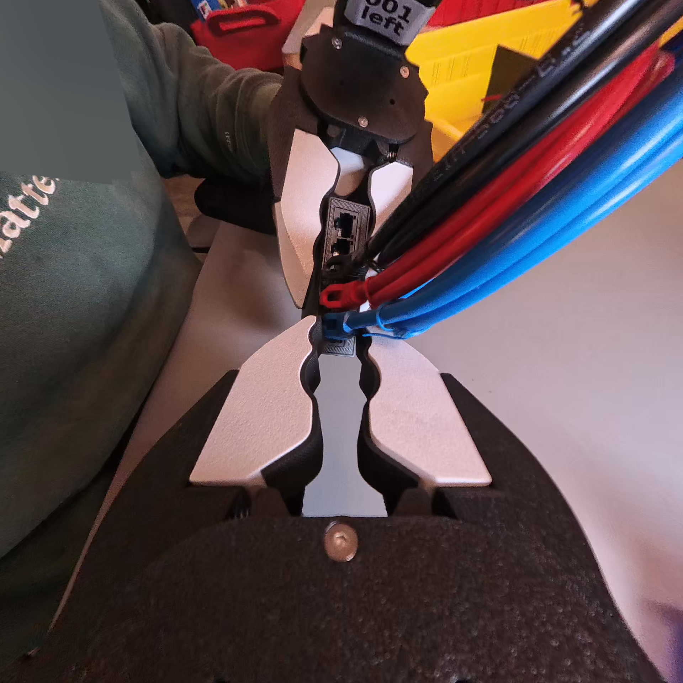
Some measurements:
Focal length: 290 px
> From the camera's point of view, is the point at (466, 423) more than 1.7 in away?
Yes.
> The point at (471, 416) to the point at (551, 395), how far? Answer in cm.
18.0 cm.
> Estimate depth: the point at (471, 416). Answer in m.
0.079 m.
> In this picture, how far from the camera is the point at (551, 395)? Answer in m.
0.212 m.
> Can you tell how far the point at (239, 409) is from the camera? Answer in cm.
8.0 cm.
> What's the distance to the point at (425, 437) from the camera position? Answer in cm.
7.3 cm.
